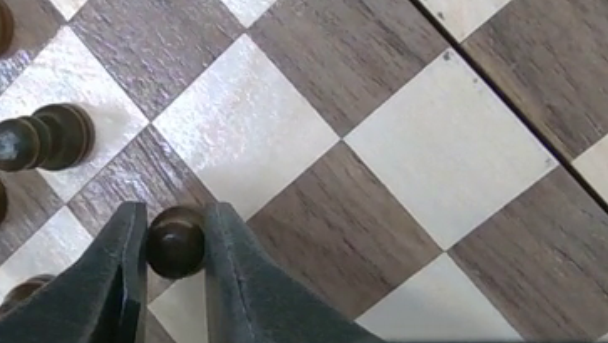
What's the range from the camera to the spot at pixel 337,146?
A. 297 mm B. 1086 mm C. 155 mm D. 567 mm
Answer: C
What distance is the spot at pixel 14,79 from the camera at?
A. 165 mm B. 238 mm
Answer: A
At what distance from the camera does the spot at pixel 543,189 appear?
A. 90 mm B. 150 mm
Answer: B
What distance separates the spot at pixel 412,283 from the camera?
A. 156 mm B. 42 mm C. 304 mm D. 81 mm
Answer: A
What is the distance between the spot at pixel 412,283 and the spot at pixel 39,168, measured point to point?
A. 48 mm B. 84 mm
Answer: B
